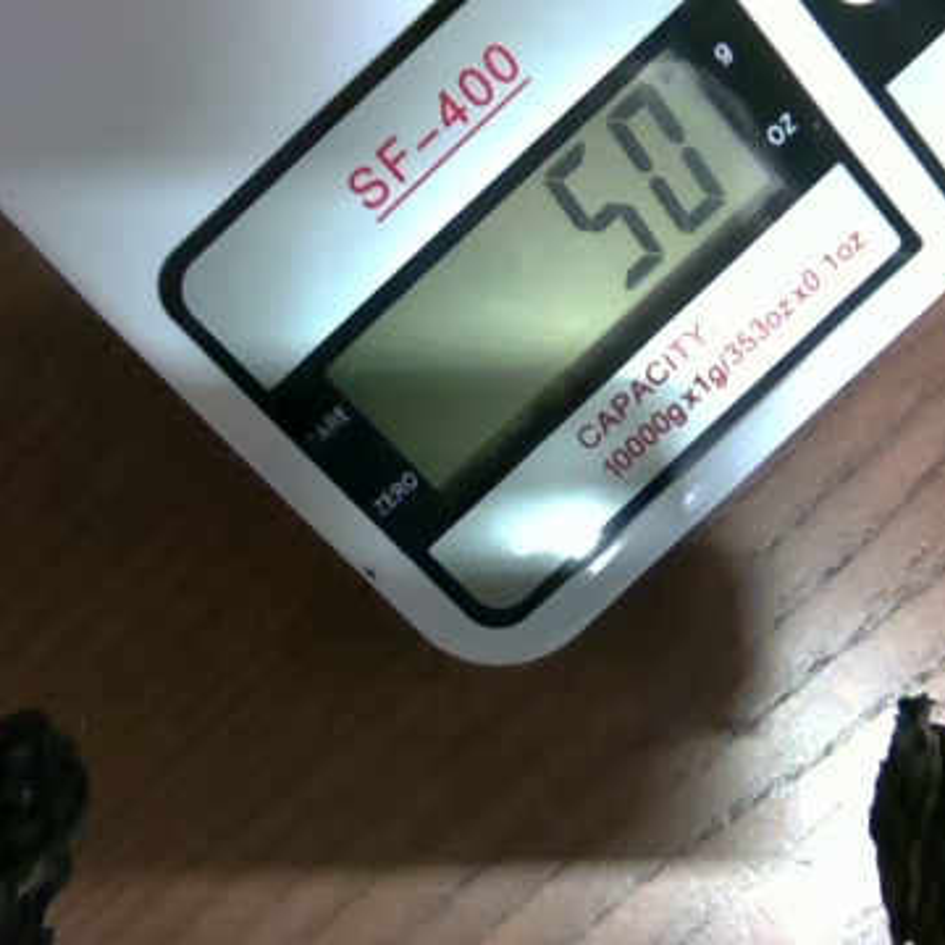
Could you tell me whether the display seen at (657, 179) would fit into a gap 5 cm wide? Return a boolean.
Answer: true
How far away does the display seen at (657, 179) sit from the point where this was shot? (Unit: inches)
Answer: ~3.7 in
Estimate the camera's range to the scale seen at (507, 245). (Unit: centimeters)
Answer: ~9.4 cm
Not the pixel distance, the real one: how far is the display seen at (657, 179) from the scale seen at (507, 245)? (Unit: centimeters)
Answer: ~1.8 cm
